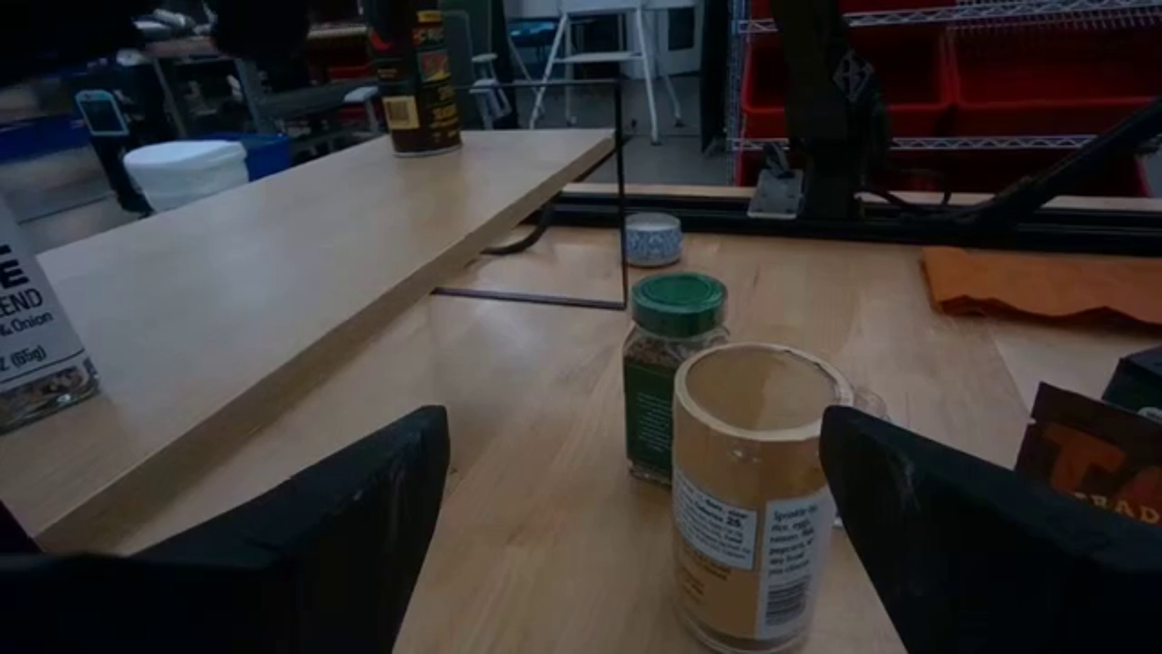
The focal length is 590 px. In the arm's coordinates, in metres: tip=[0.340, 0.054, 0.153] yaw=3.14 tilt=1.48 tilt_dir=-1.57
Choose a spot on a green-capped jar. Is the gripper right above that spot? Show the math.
Green-capped jar: pixel (679, 298)
Going straight down, the gripper lands: below the picture
Error right in the picture ≈ 0.033 m
Error up in the picture ≈ 0.164 m
Picture right, in the arm's axes = (cos(yaw), sin(yaw)) = (cos(3.14), sin(3.14)) = (-1.000, 0.002)
Picture up, in the arm's axes = (-sin(yaw), cos(yaw)) = (-0.002, -1.000)
Move = error right · picture right + error up · picture up = 0.033 · (-1.000, 0.002) + 0.164 · (-0.002, -1.000) = (-0.033, -0.164) m
New position = tip + move = (0.340, 0.054) + (-0.033, -0.164) = (0.307, -0.110) m
Length of the move = √((-0.033)² + (-0.164)²) = 0.167 m
Lined up (within 0.02 m)? 0.167 ≥ 0.02, so no
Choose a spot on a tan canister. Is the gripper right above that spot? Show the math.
Tan canister: pixel (756, 389)
Going straight down, the gripper lands: below the picture
Error right in the picture ≈ 0.052 m
Error up in the picture ≈ 0.097 m
Picture right, in the arm's axes = (cos(yaw), sin(yaw)) = (cos(3.14), sin(3.14)) = (-1.000, 0.002)
Picture up, in the arm's axes = (-sin(yaw), cos(yaw)) = (-0.002, -1.000)
Move = error right · picture right + error up · picture up = 0.052 · (-1.000, 0.002) + 0.097 · (-0.002, -1.000) = (-0.052, -0.097) m
New position = tip + move = (0.340, 0.054) + (-0.052, -0.097) = (0.288, -0.043) m
Length of the move = √((-0.052)² + (-0.097)²) = 0.110 m
Lined up (within 0.02 m)? 0.110 ≥ 0.02, so no
